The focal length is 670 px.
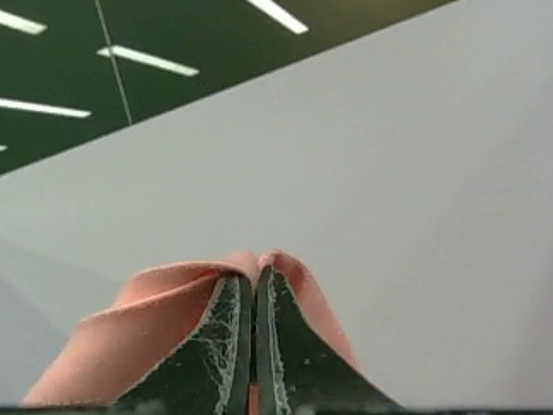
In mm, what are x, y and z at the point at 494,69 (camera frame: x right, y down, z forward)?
(280, -178, 858)

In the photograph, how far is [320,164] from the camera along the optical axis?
36.94 inches

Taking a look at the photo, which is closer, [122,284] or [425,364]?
[425,364]

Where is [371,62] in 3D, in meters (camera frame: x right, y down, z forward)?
(0.128, -0.197, 0.903)

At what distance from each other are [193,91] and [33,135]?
0.842 metres

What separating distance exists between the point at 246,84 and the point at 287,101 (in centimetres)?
6.9

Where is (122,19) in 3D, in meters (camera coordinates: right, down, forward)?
(-0.616, -0.750, 2.634)

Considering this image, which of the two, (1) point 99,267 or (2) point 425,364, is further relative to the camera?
(1) point 99,267

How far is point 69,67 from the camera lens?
9.031 ft

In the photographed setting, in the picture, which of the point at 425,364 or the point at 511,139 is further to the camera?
the point at 425,364

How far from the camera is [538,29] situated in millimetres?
839

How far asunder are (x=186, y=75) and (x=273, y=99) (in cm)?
202.2

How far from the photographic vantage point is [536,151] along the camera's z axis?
0.852 metres

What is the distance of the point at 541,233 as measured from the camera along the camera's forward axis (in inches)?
33.77

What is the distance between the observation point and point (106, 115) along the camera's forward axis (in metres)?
3.032

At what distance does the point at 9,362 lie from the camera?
1.148 metres

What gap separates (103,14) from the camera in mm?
2606

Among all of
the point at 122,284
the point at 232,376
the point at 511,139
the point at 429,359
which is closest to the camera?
the point at 232,376

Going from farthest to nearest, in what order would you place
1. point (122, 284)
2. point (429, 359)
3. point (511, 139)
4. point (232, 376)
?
1. point (122, 284)
2. point (429, 359)
3. point (511, 139)
4. point (232, 376)

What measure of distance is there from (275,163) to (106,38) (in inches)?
76.24

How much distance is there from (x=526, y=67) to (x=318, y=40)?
1.904 m

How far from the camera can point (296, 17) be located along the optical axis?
2.589 m

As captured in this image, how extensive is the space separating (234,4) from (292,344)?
2.601 metres
